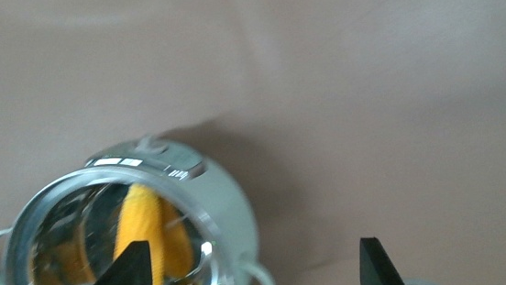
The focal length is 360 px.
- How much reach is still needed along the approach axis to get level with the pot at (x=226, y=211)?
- Approx. 197 mm
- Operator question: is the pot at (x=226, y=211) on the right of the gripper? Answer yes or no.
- No
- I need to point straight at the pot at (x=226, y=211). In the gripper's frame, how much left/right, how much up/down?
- Left: 43 mm, down: 63 mm
